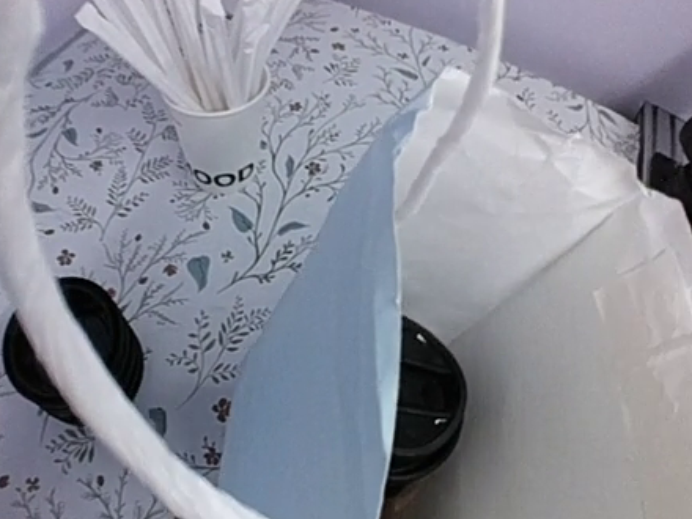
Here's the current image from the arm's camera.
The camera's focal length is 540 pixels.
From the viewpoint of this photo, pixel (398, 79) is 60 cm away.
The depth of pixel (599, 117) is 61 cm.
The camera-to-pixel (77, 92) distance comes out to 54 cm.
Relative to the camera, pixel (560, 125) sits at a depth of 59 cm.
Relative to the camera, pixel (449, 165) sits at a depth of 19 cm.
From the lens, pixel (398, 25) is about 66 cm away.
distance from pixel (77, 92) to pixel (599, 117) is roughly 63 cm
